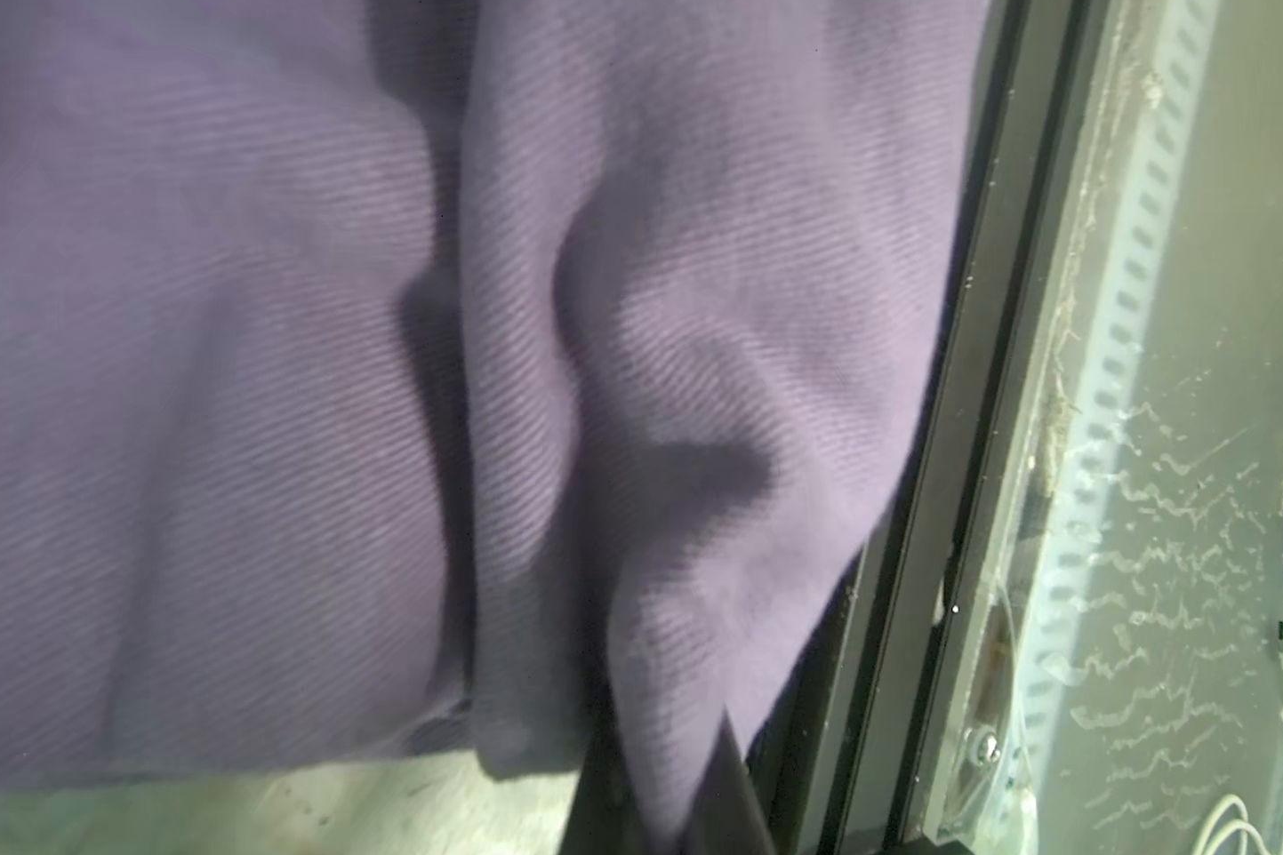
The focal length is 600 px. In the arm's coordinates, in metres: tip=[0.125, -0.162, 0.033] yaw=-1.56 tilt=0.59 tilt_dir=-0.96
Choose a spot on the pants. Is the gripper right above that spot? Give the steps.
Pants: at (180, 282)
Going straight down, the gripper lands at: (594, 616)
Gap right in the picture ≈ -0.056 m
Gap up in the picture ≈ 0.062 m
Picture right, in the arm's axes = (cos(yaw), sin(yaw)) = (cos(-1.56), sin(-1.56)) = (0.011, -1.000)
Picture up, in the arm's axes = (-sin(yaw), cos(yaw)) = (1.000, 0.011)
Move = gap right × picture right + gap up × picture up = -0.056 × (0.011, -1.000) + 0.062 × (1.000, 0.011) = (0.061, 0.057) m
Goal = tip + move = (0.125, -0.162) + (0.061, 0.057) = (0.186, -0.105) m
Length of the move = √(0.061² + 0.057²) = 0.083 m
Lined up (within 0.02 m)? 0.083 ≥ 0.02, so no
